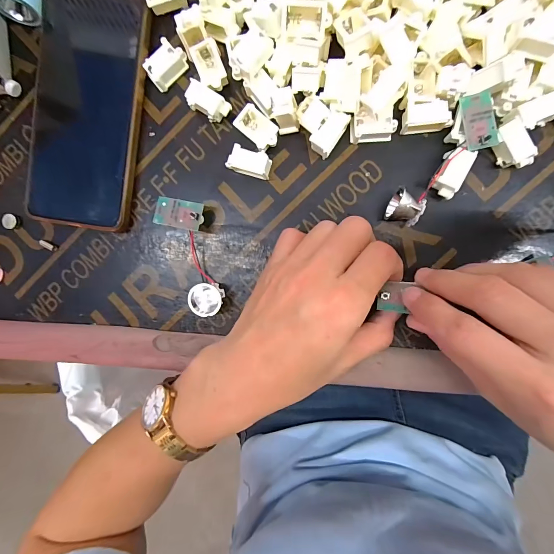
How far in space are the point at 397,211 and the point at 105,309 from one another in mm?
220

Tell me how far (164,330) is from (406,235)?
187mm

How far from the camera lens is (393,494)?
0.262 metres

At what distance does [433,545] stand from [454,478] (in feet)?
0.436

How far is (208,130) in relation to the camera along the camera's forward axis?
0.221m

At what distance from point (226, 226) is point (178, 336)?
89 mm

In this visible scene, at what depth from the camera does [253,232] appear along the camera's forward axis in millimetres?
222

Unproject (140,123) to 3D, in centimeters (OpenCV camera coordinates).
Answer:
(-9.8, -11.0, 22.2)

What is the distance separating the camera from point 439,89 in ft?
0.611

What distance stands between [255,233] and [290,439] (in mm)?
274

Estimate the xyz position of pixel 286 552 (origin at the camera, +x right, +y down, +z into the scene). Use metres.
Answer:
(0.006, 0.176, 0.198)

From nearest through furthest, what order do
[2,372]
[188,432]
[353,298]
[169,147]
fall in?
[353,298], [188,432], [169,147], [2,372]

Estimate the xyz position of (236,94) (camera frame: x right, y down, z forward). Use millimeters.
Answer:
(-29, -129, 218)

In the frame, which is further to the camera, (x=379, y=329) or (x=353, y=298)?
(x=379, y=329)

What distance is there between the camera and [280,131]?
8.39 inches

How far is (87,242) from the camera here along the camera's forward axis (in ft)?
0.766

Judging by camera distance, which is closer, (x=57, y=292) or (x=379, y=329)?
(x=379, y=329)

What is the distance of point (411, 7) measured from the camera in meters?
0.185

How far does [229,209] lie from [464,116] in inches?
6.28

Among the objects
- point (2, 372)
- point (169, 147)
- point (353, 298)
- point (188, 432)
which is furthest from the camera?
point (2, 372)

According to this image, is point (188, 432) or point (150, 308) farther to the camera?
point (150, 308)

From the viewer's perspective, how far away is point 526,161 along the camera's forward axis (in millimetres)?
191

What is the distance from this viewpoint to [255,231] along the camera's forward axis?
22.1 cm
